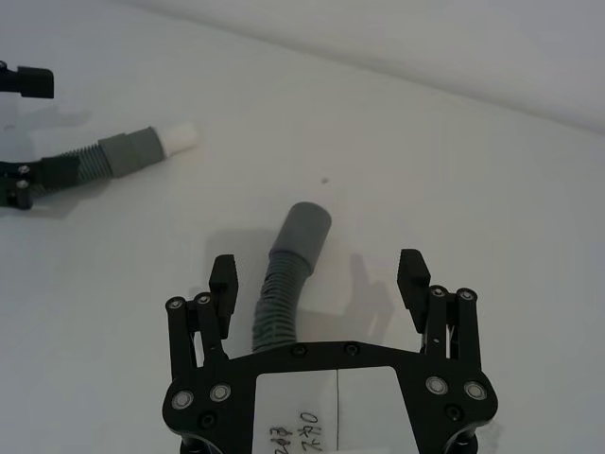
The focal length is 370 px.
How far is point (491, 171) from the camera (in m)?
0.280
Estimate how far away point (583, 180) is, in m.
0.284
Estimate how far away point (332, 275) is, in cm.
22.2
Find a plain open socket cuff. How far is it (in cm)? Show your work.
Pixel: (301, 230)
Edges: (282, 226), (323, 244)
Span in the image = sqrt((323 - 282)^2 + (244 - 226)^2) = 45 px
Real span ≈ 2.6 cm
Distance from the camera = focal length * real span / span in the image = 370 * 2.6 / 45 = 21.4 cm
